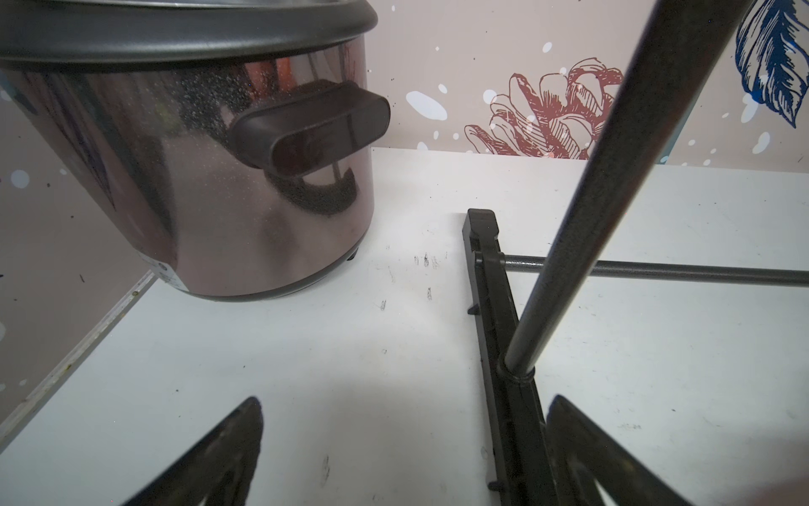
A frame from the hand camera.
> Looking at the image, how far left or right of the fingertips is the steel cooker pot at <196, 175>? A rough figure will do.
10 cm left to line up with the steel cooker pot at <196, 175>.
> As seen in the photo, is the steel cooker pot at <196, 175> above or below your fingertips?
In the photo, the steel cooker pot at <196, 175> is above the fingertips.
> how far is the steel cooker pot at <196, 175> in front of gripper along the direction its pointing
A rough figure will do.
Around 7 cm forward.
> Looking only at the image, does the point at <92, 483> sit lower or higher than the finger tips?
The point at <92, 483> is lower in the image.
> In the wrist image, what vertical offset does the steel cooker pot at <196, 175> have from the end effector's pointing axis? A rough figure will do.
That's 6 cm up, gripper frame.
